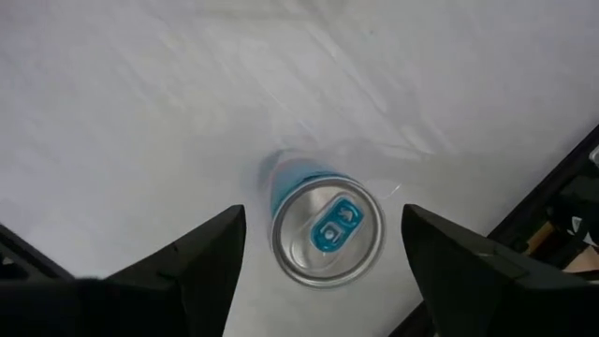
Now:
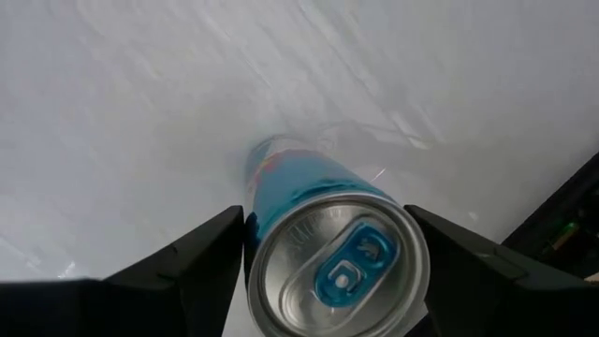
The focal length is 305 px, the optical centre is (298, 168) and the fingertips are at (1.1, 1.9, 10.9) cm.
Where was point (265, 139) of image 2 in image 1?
[277, 152]
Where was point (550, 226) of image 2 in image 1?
[524, 223]
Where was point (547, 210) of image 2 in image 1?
[520, 209]
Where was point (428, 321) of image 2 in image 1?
[421, 310]
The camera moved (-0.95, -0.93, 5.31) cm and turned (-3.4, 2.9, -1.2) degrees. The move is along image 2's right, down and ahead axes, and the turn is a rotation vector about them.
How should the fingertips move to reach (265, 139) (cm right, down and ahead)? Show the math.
Match in image 1: (277, 152)
Lens distortion: small
Without the rotation = (277, 152) rotated by (3.4, -2.9, 1.2) degrees = (262, 133)
Parallax in y = 133 - 139 = -6 px, too small to triangulate
Depth ≈ 20.8 cm
Right of the camera = (x - centre x) × depth / focal length = (265 - 298) × 20.8 / 305 = -2.3 cm
Down from the camera = (y - centre y) × depth / focal length = (139 - 168) × 20.8 / 305 = -2.0 cm
From the fingertips = (right, down, depth) - fingertips = (-2.3, -2.0, 20.8) - (1.1, 1.9, 10.9) = (-3.4, -3.9, 9.9) cm
Would the fingertips close on that exact spot? no
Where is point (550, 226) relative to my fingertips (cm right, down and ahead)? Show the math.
Match in image 1: (524, 223)
Lens distortion: small
Without the rotation = (524, 223) rotated by (3.4, -2.9, 1.2) degrees = (498, 207)
Parallax in x = 498 - 550 = -52 px
Pixels from centre = 498 - 298 = 200 px
Depth = (focal length × move right - pixels from centre × move ahead) / parallax = (305 × (-0.95) - 200 × 5.31) / (-52) = (-289.75 - 1062) / (-52) = -1351.75 / (-52) = 26.0 cm
Right of the camera ≈ 21.9 cm
Down from the camera ≈ 5.0 cm
From the fingertips = (right, down, depth) - fingertips = (21.9, 5.0, 26.0) - (1.1, 1.9, 10.9) = (20.8, 3.1, 15.1) cm
Would the fingertips close on that exact spot? no
